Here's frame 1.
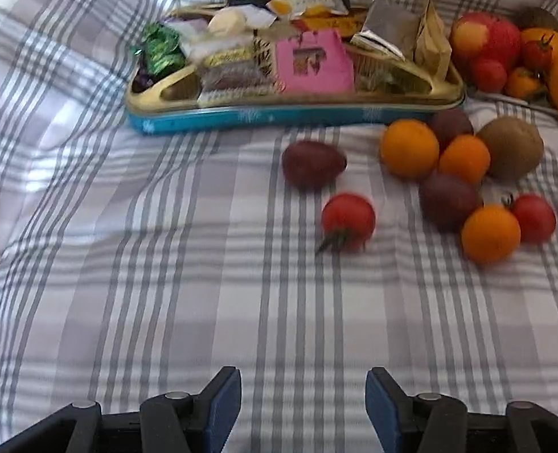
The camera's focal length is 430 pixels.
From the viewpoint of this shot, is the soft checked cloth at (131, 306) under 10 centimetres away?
No.
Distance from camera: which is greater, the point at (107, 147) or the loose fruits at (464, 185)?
The point at (107, 147).
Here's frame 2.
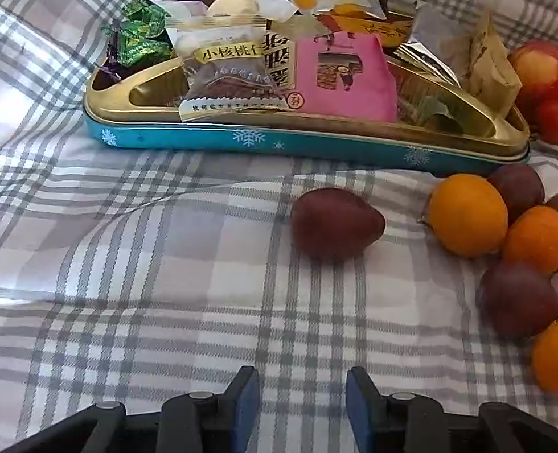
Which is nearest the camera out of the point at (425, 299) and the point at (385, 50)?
The point at (425, 299).
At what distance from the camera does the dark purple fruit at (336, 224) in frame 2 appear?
19.2 centimetres.
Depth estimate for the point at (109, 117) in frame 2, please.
23.6 centimetres.
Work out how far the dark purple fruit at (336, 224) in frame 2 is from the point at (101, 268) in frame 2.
11.3 centimetres.
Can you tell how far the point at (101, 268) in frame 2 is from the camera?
19.0 centimetres.
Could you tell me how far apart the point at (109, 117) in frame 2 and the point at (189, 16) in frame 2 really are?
9.9 centimetres.
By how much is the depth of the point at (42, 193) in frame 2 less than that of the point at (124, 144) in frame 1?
12.4 centimetres.
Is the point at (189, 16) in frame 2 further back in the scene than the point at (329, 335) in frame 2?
Yes.
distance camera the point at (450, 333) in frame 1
22.7 centimetres.
